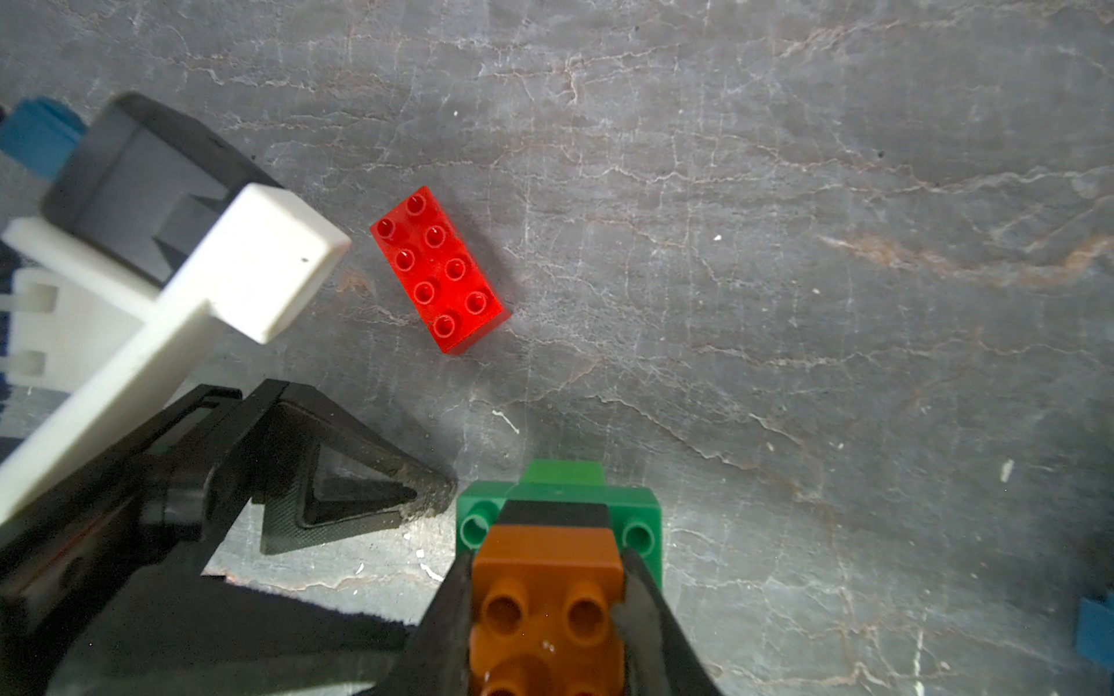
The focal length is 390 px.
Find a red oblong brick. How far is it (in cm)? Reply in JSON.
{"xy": [438, 271], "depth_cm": 16.9}
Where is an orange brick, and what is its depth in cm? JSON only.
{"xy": [546, 595], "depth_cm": 8.1}
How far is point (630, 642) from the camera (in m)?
0.07
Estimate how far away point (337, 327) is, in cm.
19.3
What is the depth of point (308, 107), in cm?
20.2
